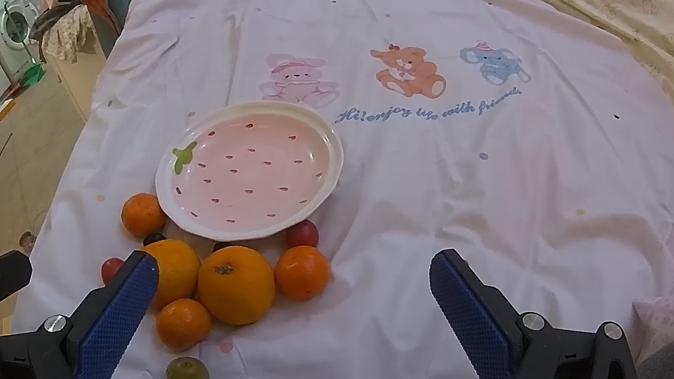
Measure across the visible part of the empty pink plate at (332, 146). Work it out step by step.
Actual span ≈ 20.0 cm
Opposite edges: (162, 210), (336, 132)
Span in pixels = sqrt((336 - 162)^2 + (210 - 132)^2) = 191 px
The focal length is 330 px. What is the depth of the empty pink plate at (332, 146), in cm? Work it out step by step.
Depth = focal length * actual span / span in pixels = 330 * 20.0 / 191 = 34.6 cm
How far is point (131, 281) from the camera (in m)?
0.089
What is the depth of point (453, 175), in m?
0.317
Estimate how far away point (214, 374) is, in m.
0.197
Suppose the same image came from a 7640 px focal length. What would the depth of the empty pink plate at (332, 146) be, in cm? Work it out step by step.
Depth = focal length * actual span / span in pixels = 7640 * 20.0 / 191 = 800.0 cm
